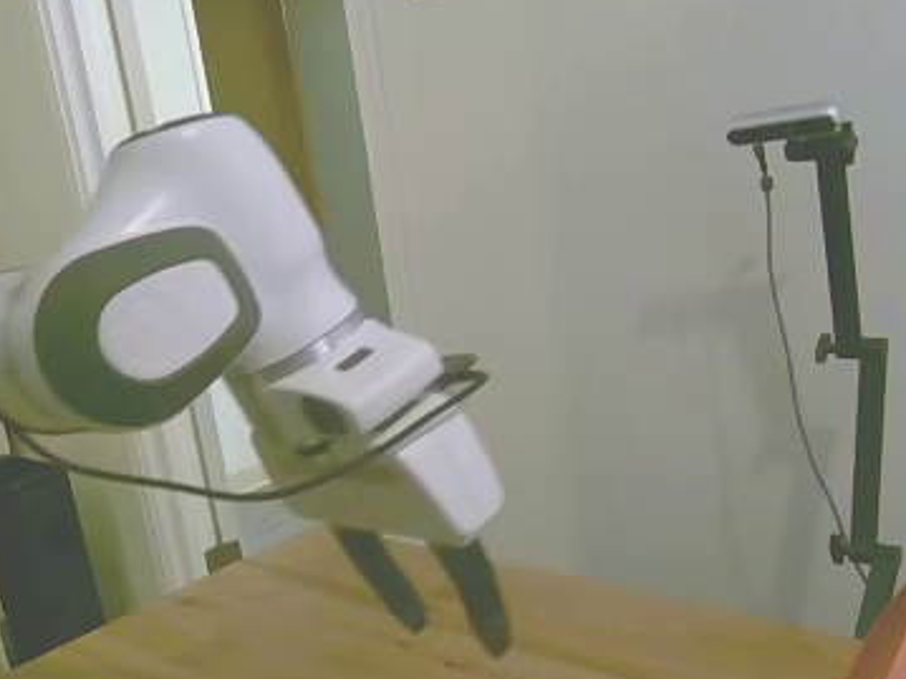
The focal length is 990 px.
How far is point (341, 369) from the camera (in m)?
0.522
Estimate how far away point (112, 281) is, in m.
0.447
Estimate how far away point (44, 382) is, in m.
0.459
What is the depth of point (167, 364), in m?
0.461
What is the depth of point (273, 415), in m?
0.539
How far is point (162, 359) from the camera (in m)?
0.460
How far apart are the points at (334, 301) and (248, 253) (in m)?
0.055
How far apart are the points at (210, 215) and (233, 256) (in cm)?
2.6
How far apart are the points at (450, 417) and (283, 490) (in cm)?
18.9
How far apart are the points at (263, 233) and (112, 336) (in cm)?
10.0
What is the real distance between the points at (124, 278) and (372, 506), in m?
0.198
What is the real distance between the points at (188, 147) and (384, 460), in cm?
18.8
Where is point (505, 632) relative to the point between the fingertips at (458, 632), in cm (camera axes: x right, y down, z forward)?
2.9, -0.9, -3.9
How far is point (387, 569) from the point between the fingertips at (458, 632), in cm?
6.2
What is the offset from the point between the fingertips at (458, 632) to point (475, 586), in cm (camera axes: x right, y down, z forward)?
1.1, -4.0, -6.3
